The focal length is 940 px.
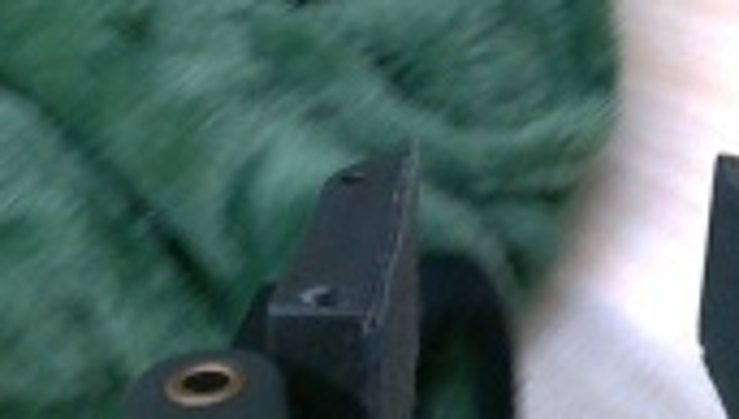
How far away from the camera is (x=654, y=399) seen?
0.166 m

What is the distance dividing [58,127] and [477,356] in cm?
8.2

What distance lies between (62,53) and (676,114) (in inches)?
4.82

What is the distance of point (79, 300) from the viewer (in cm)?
13.6

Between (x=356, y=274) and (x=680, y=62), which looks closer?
(x=356, y=274)

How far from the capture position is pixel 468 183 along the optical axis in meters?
0.166

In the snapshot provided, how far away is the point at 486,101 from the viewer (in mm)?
178

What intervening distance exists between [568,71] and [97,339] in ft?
0.324

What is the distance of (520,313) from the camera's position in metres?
0.179

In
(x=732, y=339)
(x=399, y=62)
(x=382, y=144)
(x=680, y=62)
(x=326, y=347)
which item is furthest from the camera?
(x=680, y=62)

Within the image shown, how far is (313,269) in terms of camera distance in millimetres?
76

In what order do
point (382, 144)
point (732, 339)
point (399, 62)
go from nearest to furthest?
point (732, 339) → point (382, 144) → point (399, 62)

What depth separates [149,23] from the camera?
16.4 centimetres

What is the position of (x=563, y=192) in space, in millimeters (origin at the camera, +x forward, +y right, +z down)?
(185, 39, -3)

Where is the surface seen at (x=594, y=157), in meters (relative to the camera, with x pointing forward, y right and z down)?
(0.195, 0.048, -0.011)

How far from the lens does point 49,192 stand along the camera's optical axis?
144 mm

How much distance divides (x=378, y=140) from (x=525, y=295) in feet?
0.146

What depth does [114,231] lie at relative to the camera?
14.3 centimetres

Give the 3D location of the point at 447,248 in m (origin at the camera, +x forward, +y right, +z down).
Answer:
(0.130, 0.011, 0.005)

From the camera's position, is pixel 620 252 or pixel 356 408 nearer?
pixel 356 408

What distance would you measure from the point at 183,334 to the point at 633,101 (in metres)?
0.112

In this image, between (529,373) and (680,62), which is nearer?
(529,373)
